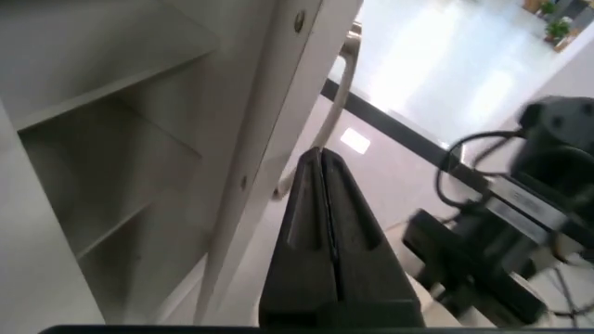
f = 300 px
So how far away from us is pixel (554,113) in this picture?
About 0.245 metres
How far is pixel (483,273) located from pixel (490,305)?
About 0.029 metres
Find the distance between pixel (539,147) and pixel (585,141).
About 0.028 metres
